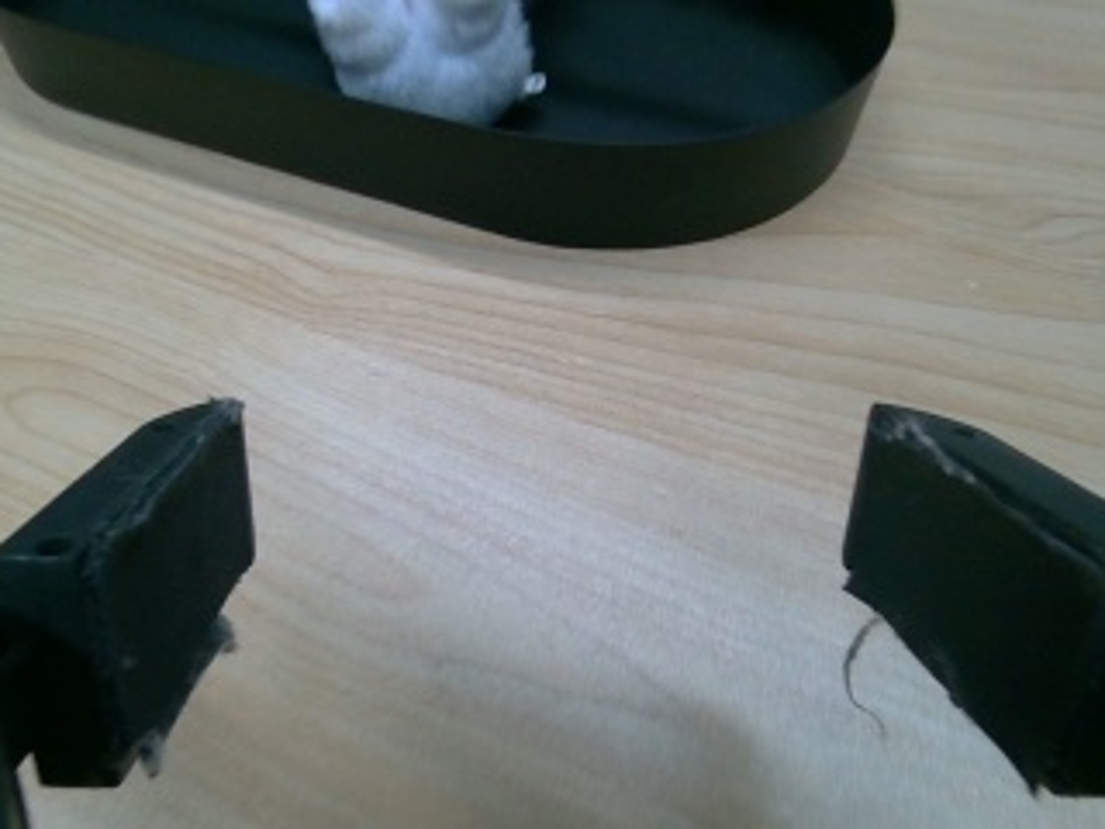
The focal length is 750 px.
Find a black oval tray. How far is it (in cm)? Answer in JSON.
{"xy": [744, 108], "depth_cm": 22.3}
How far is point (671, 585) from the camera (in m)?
0.133
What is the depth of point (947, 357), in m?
0.163
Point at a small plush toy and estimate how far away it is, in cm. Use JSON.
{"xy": [433, 56], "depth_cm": 19.1}
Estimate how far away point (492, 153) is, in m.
0.173
